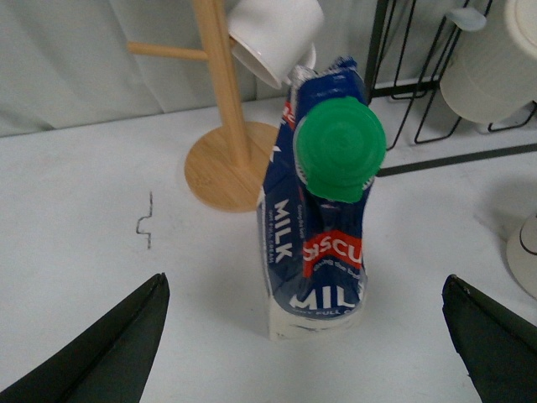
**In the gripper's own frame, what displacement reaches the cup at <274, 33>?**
Left 0.4 cm / up 5.7 cm / forward 20.8 cm

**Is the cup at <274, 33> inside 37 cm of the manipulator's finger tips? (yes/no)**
Yes

